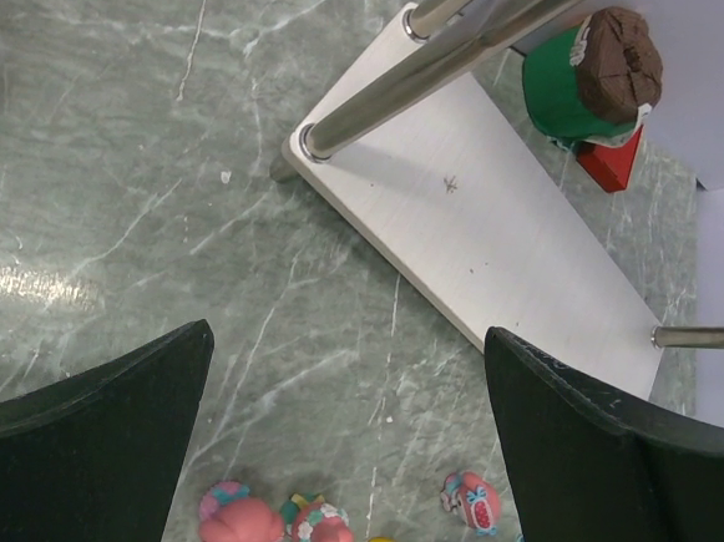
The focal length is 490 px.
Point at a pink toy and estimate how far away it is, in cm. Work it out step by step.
Location: (470, 497)
Opposite edges: (445, 480), (498, 519)
Span in pixels = √((498 − 445)² + (519 − 480)²) = 66 px
True span ≈ 6.0 cm
Depth = focal length × true span ÷ span in pixels = 490 × 6.0 ÷ 66 = 44.5 cm
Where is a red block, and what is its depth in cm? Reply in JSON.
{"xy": [608, 166], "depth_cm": 63.8}
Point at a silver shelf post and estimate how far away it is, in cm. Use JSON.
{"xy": [708, 338], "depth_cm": 54.2}
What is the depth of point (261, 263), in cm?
39.9
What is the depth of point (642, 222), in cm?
72.5
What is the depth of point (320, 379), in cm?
41.8
